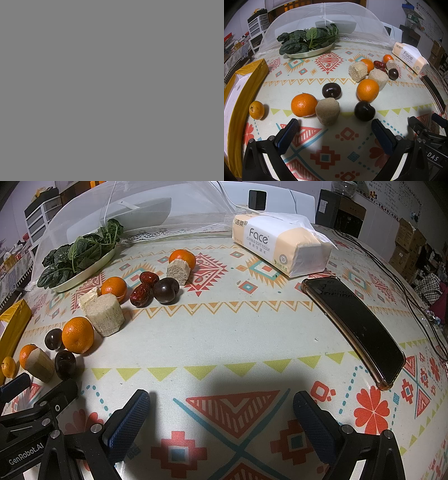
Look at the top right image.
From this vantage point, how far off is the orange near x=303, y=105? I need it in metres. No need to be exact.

The orange near x=303, y=105 appears at a camera distance of 0.09 m.

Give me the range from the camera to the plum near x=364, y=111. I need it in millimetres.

The estimated depth of the plum near x=364, y=111 from the camera is 100 mm.

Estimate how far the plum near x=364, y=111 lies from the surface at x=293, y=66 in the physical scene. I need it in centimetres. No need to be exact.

In the real scene, the surface at x=293, y=66 and the plum near x=364, y=111 are separated by 19 cm, point to point.

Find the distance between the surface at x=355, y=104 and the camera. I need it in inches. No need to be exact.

From the lens, the surface at x=355, y=104 is about 5 in away.

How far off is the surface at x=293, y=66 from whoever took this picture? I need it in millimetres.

The distance between the lens and the surface at x=293, y=66 is 192 mm.

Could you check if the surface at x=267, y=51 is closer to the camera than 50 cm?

yes

